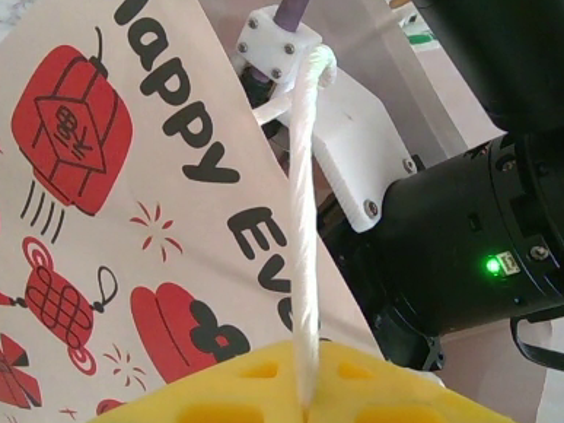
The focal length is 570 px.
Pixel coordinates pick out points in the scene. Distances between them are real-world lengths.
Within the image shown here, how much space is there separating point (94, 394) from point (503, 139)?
0.640 ft

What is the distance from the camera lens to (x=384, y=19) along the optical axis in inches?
9.38

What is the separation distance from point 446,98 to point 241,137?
1.854 ft

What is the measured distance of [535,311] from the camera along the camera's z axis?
174 mm

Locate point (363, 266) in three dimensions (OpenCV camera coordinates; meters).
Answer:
(0.026, 0.017, 0.182)

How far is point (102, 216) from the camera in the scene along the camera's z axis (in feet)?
0.650

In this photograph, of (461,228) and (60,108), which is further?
(60,108)

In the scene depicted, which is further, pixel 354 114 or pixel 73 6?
pixel 354 114

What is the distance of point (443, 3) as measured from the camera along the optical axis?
0.419 ft

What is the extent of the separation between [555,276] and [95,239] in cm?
15.1

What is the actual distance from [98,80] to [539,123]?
127 mm

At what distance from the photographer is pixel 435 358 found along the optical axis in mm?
193

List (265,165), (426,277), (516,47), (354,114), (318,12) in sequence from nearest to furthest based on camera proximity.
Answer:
1. (516,47)
2. (265,165)
3. (426,277)
4. (354,114)
5. (318,12)

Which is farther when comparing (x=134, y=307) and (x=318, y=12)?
(x=318, y=12)

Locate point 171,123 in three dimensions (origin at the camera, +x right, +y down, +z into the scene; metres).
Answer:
(-0.032, -0.026, 0.167)

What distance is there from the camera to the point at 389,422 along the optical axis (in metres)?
0.071

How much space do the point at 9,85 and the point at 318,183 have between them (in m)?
0.114

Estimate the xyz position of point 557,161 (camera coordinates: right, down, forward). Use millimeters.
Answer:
(74, -14, 150)

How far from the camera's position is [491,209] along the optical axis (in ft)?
0.531

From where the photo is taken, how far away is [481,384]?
240 millimetres

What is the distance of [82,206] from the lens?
7.94 inches

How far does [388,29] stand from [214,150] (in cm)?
11.7

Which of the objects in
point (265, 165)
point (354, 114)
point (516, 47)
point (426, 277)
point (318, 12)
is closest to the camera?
point (516, 47)
